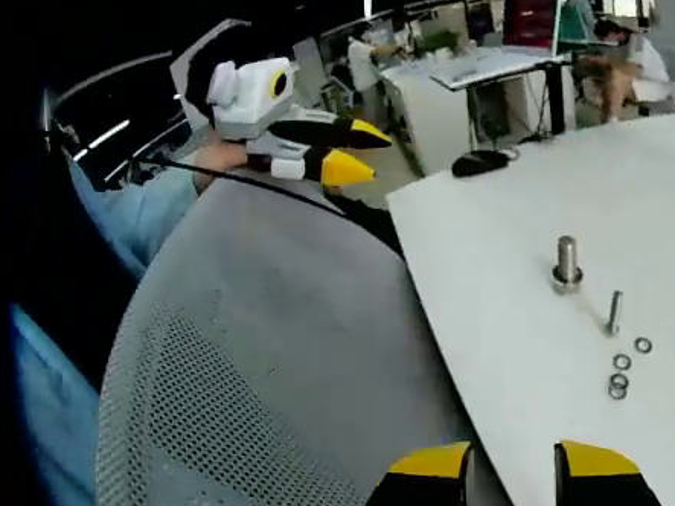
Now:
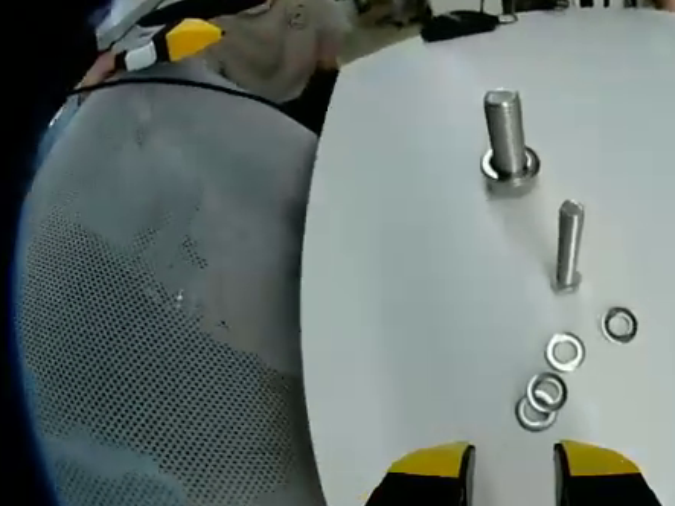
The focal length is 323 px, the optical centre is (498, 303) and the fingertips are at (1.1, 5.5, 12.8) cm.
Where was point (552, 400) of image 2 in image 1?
[611, 406]
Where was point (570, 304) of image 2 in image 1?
[615, 340]
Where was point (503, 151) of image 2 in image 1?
[565, 268]
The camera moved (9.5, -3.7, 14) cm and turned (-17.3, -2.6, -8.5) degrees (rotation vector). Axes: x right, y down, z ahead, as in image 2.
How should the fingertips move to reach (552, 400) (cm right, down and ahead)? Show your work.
In image 1: (611, 406)
Lens distortion: too large to triangulate
Estimated depth ≈ 14.7 cm
Right of the camera ≈ 2.6 cm
Down from the camera ≈ 4.6 cm
Offset = (right, down, depth) - fingertips = (2.6, 4.6, 14.7) - (1.1, 5.5, 12.8) = (1.5, -0.9, 1.9) cm
Would closing now pinch that exact spot? no
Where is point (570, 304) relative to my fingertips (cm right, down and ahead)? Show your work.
In image 1: (615, 340)
Lens distortion: too large to triangulate
Estimated depth ≈ 16.5 cm
Right of the camera = (x - centre x) · depth / focal length = (570 - 498) · 16.5 / 323 = 3.7 cm
Down from the camera = (y - centre y) · depth / focal length = (304 - 303) · 16.5 / 323 = 0.1 cm
Offset = (right, down, depth) - fingertips = (3.7, 0.1, 16.5) - (1.1, 5.5, 12.8) = (2.6, -5.4, 3.7) cm
Would closing now pinch that exact spot? no
